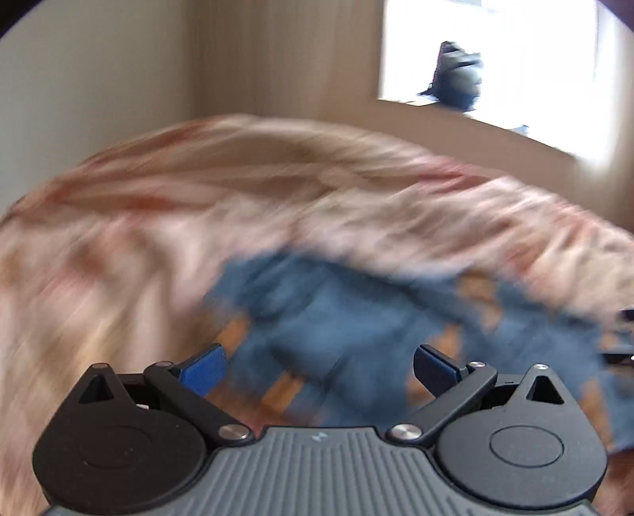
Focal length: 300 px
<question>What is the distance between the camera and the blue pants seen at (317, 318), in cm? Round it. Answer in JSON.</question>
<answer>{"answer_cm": 24}</answer>
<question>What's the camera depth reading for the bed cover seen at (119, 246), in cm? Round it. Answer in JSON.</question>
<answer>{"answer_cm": 32}</answer>
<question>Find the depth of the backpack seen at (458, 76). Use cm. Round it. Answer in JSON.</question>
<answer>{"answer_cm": 129}</answer>
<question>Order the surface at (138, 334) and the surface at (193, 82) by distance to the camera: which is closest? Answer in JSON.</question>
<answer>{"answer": "surface at (138, 334)"}</answer>
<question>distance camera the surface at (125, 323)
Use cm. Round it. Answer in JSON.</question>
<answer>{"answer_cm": 23}</answer>
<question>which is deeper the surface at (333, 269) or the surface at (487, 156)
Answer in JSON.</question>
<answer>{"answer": "surface at (487, 156)"}</answer>
